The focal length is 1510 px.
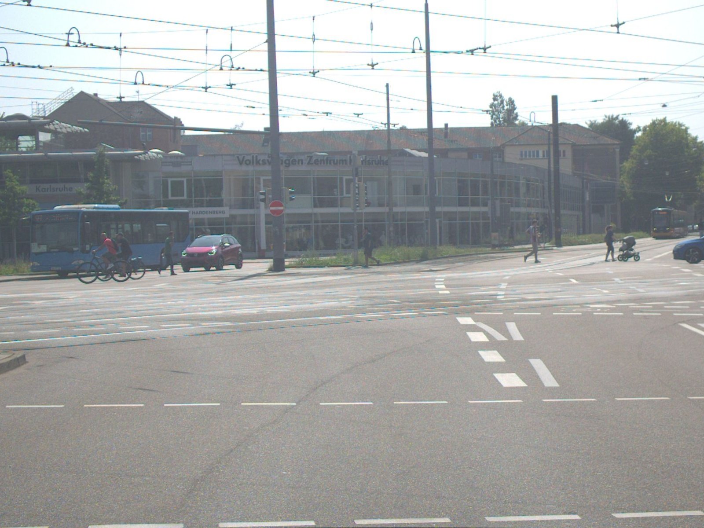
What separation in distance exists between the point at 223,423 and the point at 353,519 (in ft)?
14.5

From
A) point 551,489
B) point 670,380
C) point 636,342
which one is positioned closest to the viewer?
point 551,489

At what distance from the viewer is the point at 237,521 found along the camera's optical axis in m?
8.09

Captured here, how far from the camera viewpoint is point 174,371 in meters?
17.3

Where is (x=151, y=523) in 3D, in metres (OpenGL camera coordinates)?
(-1.07, -1.37, -8.04)

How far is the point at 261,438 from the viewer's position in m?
11.6

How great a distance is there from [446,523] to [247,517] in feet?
3.62

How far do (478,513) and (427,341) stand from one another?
42.6 ft

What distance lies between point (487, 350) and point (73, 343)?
5793 mm

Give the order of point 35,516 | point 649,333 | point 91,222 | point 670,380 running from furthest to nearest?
point 91,222 > point 649,333 > point 670,380 > point 35,516

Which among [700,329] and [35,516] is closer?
[35,516]

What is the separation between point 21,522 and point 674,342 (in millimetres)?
14240

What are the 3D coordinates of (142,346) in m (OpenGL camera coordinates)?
(-2.81, -1.10, -20.28)

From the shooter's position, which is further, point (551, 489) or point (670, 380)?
point (670, 380)

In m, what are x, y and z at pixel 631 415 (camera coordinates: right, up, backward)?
(2.45, -1.31, -13.15)

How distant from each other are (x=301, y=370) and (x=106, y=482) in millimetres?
7750

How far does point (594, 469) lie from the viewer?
9909mm

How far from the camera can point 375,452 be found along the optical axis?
10814mm

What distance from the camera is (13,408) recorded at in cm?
1357

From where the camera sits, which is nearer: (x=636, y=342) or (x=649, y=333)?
(x=636, y=342)

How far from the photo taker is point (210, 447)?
11.0 meters

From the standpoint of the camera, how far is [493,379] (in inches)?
646

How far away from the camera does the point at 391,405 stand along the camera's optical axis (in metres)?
13.9
